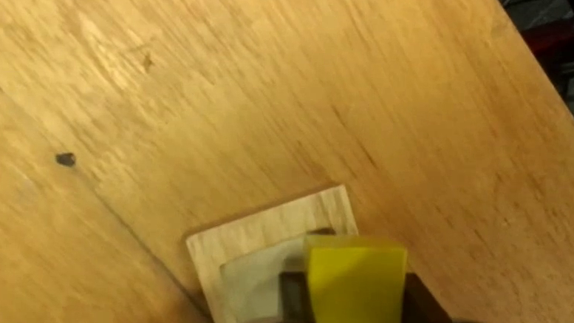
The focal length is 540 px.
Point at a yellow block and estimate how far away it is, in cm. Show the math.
Position in the image: (354, 263)
Edges: (309, 293), (402, 293)
Size in pixels = 402 - 309 = 93 px
Real size ≈ 2.7 cm
Distance from the camera = focal length * real size / size in pixels = 540 * 2.7 / 93 = 15.7 cm
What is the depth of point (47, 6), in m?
0.163
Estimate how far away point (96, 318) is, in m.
0.181
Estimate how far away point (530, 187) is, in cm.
19.2
